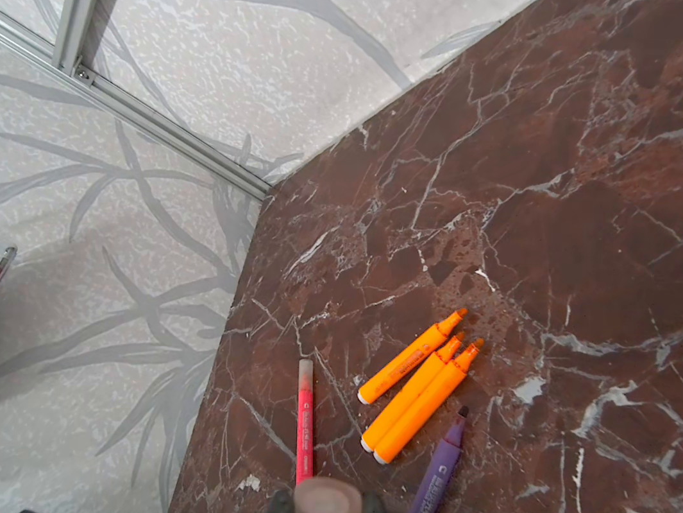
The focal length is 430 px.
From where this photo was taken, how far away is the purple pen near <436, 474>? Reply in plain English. Seen from the camera, the purple pen near <436, 474> lies at a depth of 30.1 centimeters.
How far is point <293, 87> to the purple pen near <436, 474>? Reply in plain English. The estimated distance from the purple pen near <436, 474> to point <293, 87> is 55.0 centimeters.
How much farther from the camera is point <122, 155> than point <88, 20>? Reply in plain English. The depth gap between point <88, 20> and the farther point <122, 155> is 13.9 centimeters.
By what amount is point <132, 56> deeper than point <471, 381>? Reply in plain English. How much farther point <132, 56> is than point <471, 381> from the camera: 34.9 centimeters.
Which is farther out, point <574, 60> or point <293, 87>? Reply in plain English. Of point <574, 60> and point <293, 87>, the one farther from the camera is point <293, 87>.
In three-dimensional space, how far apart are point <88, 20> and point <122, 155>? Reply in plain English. Taking depth into account, point <88, 20> and point <122, 155> are 20.6 centimeters apart.
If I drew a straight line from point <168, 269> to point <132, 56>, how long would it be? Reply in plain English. The vector from point <168, 269> to point <132, 56> has a length of 32.9 centimeters.
